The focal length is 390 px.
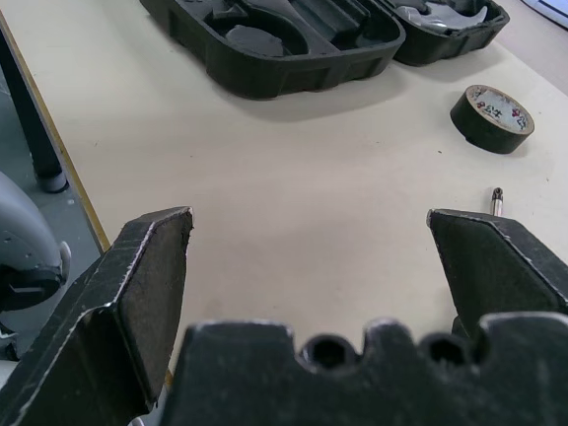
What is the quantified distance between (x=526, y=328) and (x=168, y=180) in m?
0.14

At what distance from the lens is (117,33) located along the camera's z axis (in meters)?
0.21

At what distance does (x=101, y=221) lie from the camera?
0.466 feet

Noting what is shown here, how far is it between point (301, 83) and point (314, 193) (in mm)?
72

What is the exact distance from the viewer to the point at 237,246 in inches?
5.92

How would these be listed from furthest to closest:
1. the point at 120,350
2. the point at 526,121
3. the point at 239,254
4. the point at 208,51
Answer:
the point at 526,121, the point at 208,51, the point at 239,254, the point at 120,350

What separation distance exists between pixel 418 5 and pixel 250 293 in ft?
0.90

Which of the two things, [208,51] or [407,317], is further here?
[208,51]

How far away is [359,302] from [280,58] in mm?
121

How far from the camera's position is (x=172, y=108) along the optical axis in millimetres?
187

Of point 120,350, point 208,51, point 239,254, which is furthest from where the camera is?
point 208,51

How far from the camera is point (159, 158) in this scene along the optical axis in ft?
0.55

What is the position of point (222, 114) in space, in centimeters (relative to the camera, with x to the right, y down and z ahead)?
(-3.1, -4.9, 19.4)

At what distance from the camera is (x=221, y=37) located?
0.616 feet

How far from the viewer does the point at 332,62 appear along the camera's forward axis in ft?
0.70

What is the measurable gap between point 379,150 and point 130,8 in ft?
0.56

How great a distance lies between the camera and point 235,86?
0.20 meters

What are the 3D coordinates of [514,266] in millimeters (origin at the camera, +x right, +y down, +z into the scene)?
(41, 10, 68)

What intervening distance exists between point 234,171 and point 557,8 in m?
0.46

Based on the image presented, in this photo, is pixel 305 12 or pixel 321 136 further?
pixel 305 12

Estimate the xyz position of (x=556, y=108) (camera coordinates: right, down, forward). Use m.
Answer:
(0.222, -0.085, 0.312)

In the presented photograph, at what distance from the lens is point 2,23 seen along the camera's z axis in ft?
0.64

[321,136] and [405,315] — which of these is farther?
[321,136]
